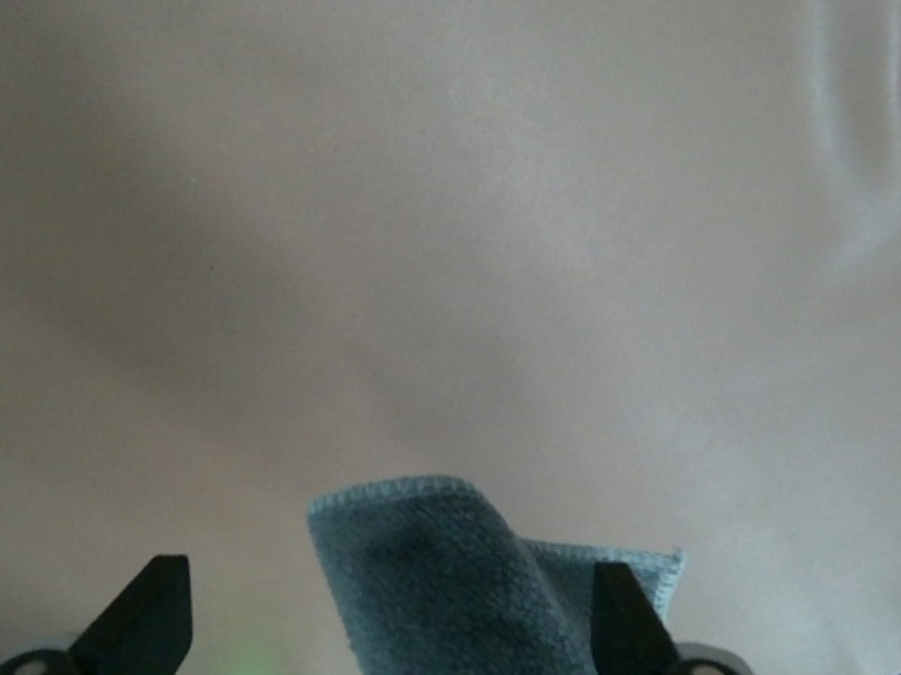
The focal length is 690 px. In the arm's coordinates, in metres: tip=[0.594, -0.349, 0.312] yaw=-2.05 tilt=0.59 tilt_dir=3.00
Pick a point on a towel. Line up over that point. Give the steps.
Towel: at (455, 615)
Spot straight below the gripper: (369, 482)
Gap right in the picture ≈ 0.015 m
Gap up in the picture ≈ -0.014 m
Picture right, in the arm's axes = (cos(yaw), sin(yaw)) = (cos(-2.05), sin(-2.05)) = (-0.461, -0.887)
Picture up, in the arm's axes = (-sin(yaw), cos(yaw)) = (0.887, -0.461)
Move = gap right × picture right + gap up × picture up = 0.015 × (-0.461, -0.887) + (-0.014) × (0.887, -0.461) = (-0.019, -0.007) m
New position = tip + move = (0.594, -0.349) + (-0.019, -0.007) = (0.575, -0.356) m
Distance to move = √((-0.019)² + (-0.007)²) = 0.02025 m
Lined up before the move (within 0.02 m)? 0.02025 ≥ 0.02, so no
